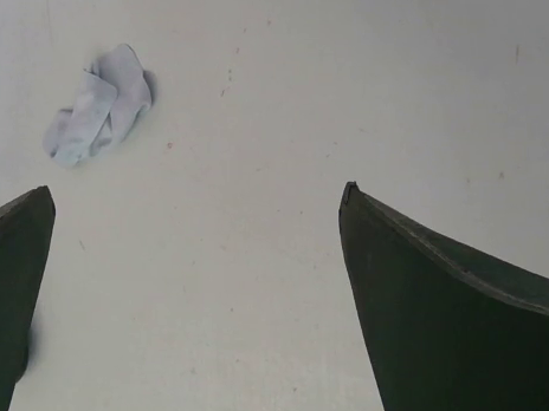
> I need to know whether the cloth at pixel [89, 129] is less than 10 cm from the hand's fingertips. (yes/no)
No.
